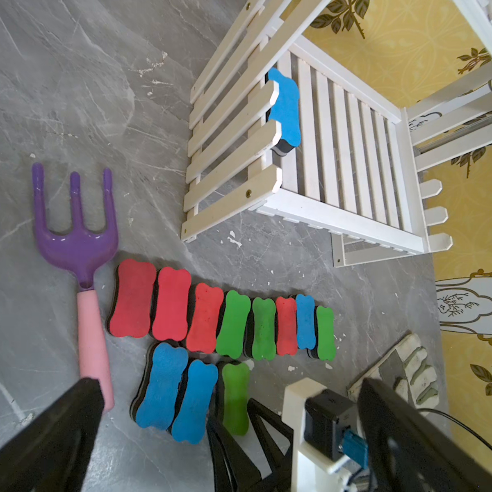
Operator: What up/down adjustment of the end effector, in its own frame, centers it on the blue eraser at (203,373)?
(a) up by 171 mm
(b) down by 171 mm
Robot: b
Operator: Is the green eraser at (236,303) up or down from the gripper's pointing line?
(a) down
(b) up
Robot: a
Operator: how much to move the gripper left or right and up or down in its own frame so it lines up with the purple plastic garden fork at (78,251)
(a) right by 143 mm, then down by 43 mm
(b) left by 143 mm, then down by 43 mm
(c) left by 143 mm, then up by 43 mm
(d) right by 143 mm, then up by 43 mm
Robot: b
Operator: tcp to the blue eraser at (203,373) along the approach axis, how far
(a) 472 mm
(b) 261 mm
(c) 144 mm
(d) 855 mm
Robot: c
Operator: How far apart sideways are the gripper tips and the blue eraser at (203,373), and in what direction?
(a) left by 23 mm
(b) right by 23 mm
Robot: a
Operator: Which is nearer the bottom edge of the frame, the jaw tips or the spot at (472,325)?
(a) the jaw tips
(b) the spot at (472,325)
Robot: a
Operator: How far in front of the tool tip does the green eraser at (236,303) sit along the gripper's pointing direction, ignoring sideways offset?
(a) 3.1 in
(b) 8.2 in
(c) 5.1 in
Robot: b
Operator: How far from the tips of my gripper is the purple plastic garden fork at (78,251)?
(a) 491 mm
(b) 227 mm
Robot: b
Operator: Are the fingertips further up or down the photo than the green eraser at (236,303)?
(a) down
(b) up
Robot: a
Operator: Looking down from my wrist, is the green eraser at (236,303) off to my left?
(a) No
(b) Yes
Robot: a
